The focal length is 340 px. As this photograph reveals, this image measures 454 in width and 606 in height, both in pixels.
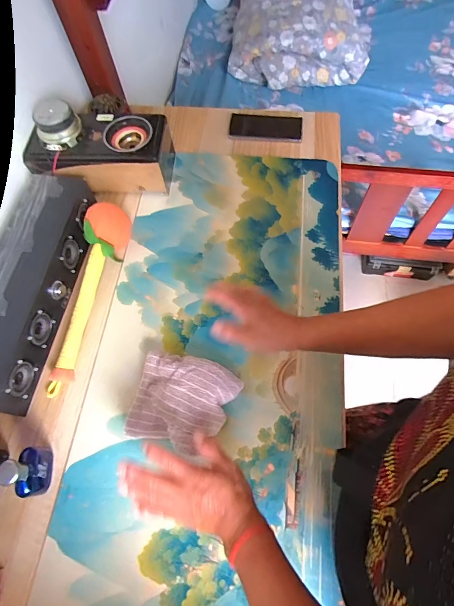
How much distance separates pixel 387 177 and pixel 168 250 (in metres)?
0.671

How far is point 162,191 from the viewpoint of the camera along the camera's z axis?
690 millimetres

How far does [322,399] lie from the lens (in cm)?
51.5

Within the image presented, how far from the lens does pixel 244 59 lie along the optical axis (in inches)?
57.19

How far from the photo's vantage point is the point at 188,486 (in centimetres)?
37.7

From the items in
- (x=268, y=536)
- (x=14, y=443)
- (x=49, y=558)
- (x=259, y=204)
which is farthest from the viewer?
(x=259, y=204)

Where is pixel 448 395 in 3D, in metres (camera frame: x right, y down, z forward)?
(0.169, 0.071, 0.259)

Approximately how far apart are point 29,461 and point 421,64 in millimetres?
2006

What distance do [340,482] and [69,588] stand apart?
0.368 metres

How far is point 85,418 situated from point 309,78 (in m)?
1.539

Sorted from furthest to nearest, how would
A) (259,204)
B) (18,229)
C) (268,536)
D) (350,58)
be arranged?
(350,58)
(259,204)
(18,229)
(268,536)

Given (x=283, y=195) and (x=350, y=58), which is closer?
(x=283, y=195)

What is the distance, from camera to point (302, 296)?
58.8 cm

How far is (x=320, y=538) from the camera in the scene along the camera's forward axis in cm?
43.8

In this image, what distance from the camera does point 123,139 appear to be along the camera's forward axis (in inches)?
26.22

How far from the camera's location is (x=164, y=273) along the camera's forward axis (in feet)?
2.041

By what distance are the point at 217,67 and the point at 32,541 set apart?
1.829 metres

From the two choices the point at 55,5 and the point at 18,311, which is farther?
the point at 55,5

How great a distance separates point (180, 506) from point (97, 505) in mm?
158

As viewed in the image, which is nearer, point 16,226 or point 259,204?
point 16,226

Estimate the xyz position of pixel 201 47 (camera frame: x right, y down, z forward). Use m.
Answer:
(-0.130, -1.275, 1.724)

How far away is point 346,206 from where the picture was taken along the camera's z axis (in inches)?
46.78

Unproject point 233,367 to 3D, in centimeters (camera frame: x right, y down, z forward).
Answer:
(1.1, 10.3, 54.7)
